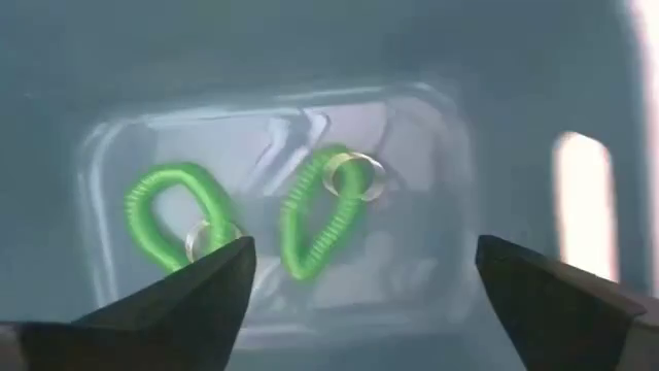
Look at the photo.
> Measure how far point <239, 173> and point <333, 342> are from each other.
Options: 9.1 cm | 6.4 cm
9.1 cm
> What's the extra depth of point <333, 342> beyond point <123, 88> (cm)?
2.6 cm.
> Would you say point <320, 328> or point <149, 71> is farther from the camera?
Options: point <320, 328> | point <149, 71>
point <320, 328>
